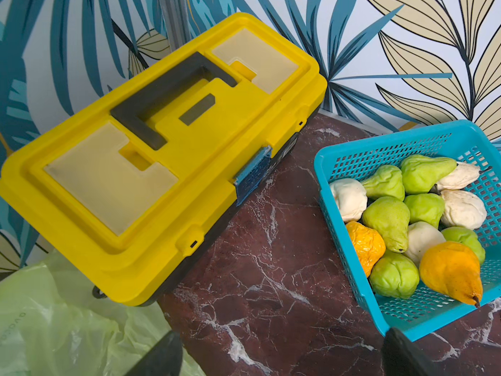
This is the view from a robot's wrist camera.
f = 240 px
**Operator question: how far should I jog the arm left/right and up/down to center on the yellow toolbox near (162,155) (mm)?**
left by 117 and up by 19

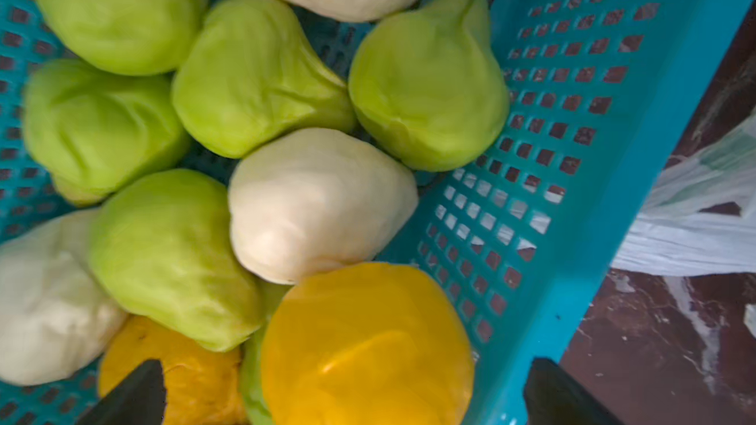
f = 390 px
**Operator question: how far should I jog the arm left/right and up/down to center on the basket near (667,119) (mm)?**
right by 92 and up by 48

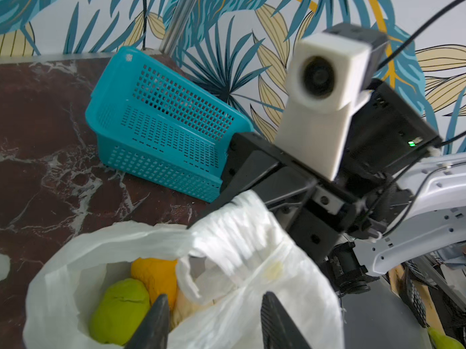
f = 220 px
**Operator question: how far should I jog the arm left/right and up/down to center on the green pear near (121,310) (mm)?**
left by 102 and down by 145

